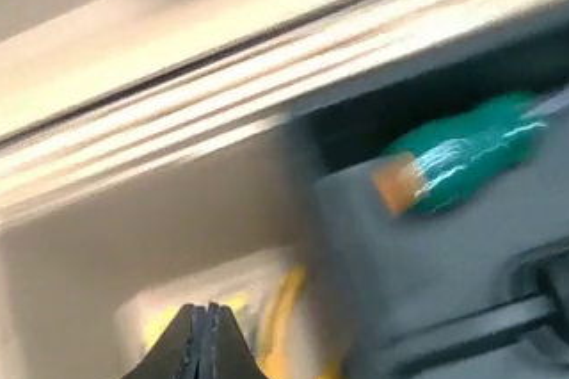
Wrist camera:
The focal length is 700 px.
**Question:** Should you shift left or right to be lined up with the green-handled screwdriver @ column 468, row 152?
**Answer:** right

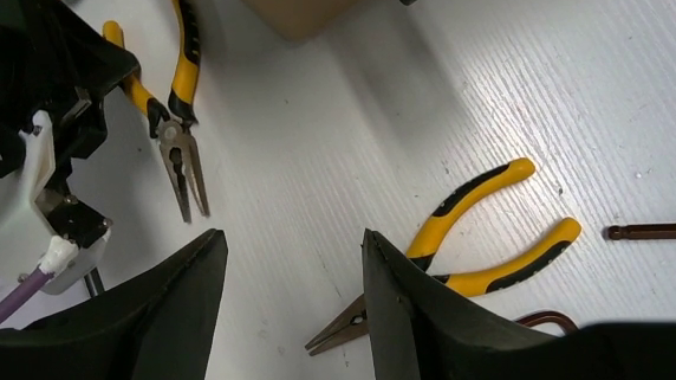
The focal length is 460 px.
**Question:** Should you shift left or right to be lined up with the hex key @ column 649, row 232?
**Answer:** right

